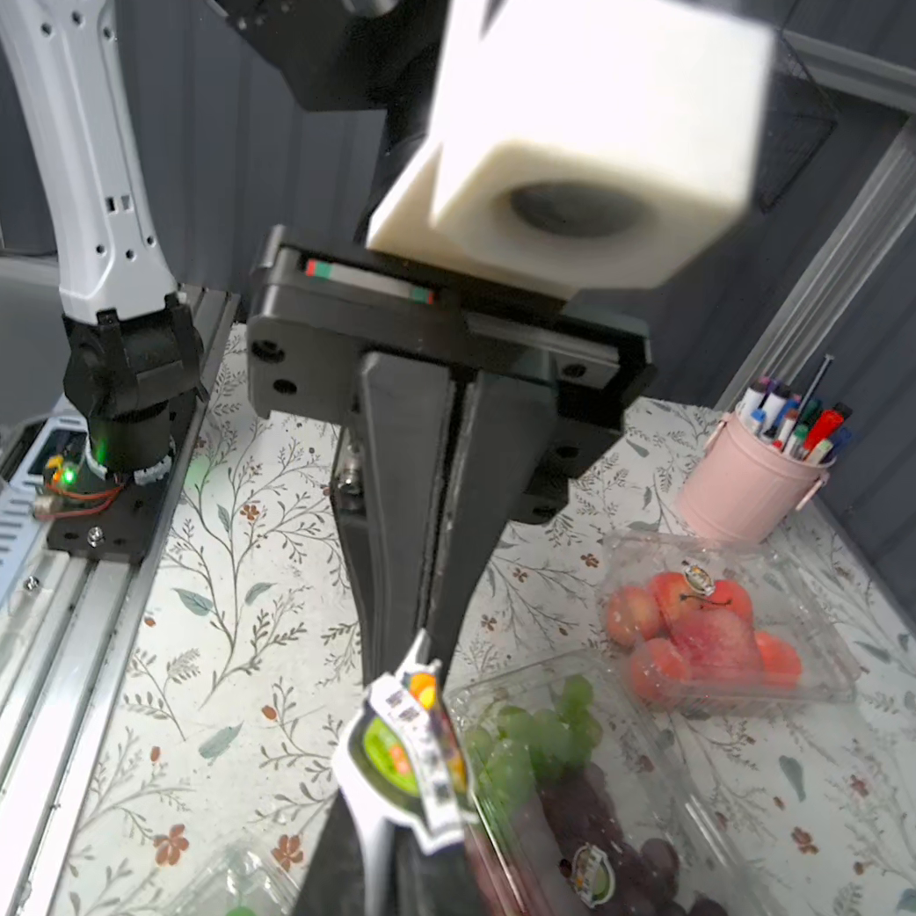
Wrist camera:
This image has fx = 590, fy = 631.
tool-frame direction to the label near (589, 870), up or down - down
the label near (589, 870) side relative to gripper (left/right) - right
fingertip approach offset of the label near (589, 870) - 10 centimetres
